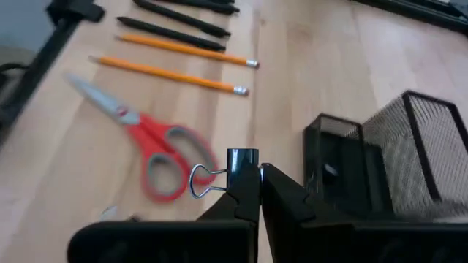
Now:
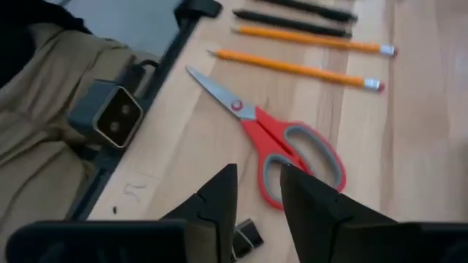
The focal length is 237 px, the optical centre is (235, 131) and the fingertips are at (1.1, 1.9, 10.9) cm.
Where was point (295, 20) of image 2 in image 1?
[179, 32]
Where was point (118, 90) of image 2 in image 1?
out of view
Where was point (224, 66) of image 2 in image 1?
[108, 72]
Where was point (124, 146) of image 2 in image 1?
out of view
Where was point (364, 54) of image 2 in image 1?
[235, 64]
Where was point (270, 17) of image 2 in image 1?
[156, 27]
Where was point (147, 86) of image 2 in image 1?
[14, 92]
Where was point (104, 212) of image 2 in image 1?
out of view
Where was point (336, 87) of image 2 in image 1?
[211, 92]
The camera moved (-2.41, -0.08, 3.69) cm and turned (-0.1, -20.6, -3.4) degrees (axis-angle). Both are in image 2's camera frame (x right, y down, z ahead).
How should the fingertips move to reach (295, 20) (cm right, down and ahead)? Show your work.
Match in image 1: (179, 32)
Lens distortion: small
With the camera's turn undone = (179, 32) rotated by (0.1, 20.6, 3.4) degrees = (271, 32)
Shift in x = 271 - 295 = -24 px
Pixels from centre = 271 - 235 = 36 px
Depth = (focal length * move right - pixels from centre * move ahead) / shift = (237 * (-2.41) - 36 * 3.69) / (-24) = (-571.17 - 132.84) / (-24) = -704.01 / (-24) = 29.3 cm
Right of the camera ~ 7.5 cm
Down from the camera ~ -13.9 cm
From the fingertips = (right, down, depth) - fingertips = (7.5, -13.9, 29.3) - (1.1, 1.9, 10.9) = (6.4, -15.8, 18.4) cm
Between the fingers? no
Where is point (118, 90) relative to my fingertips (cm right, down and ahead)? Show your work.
Match in image 1: out of view, so can't triangulate
Depth ~ 19.0 cm
Right of the camera = (x - centre x) * depth / focal length = (118 - 235) * 19.0 / 237 = -9.4 cm
Down from the camera = (y - centre y) * depth / focal length = (90 - 131) * 19.0 / 237 = -3.3 cm
From the fingertips = (right, down, depth) - fingertips = (-9.4, -3.3, 19.0) - (1.1, 1.9, 10.9) = (-10.5, -5.2, 8.1) cm
Between the fingers? no
